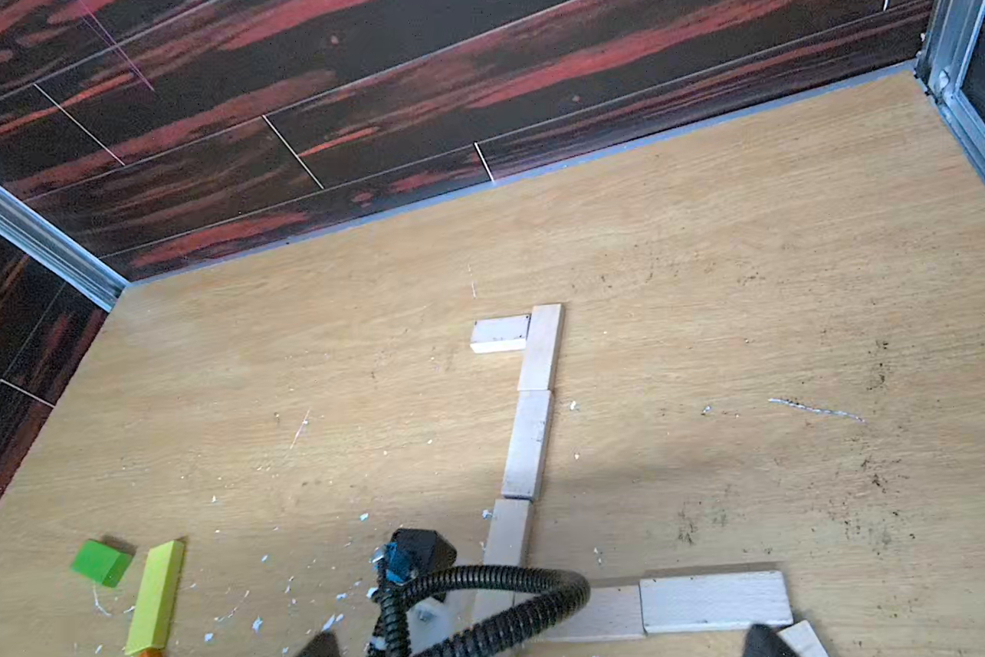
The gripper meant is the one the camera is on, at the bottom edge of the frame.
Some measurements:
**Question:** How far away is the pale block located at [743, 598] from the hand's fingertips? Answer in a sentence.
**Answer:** The gap between the jaw tips and the pale block located at [743, 598] is about 10.8 inches.

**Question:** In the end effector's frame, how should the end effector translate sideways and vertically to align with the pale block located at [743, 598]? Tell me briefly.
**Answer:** Go 5.2 inches to the right and 7.0 inches down.

